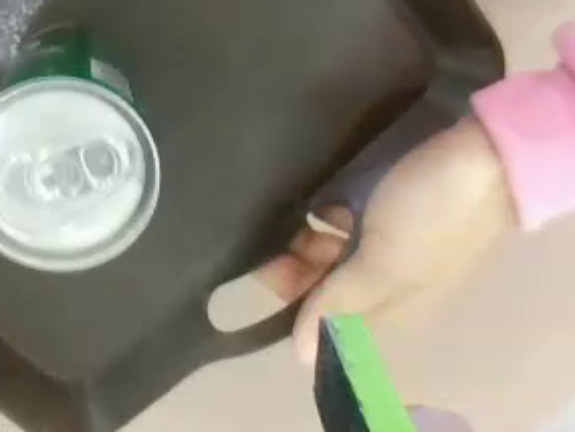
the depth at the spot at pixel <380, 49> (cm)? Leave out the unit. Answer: 33.5
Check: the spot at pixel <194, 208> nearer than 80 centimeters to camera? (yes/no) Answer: yes
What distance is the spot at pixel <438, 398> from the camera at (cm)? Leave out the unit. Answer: 61.7
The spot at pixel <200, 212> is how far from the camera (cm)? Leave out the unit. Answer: 34.2
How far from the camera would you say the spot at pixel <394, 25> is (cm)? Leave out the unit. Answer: 33.2
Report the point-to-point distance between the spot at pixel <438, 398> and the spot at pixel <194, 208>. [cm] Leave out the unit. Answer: 36.6
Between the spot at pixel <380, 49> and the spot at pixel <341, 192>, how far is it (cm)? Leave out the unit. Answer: 6.9
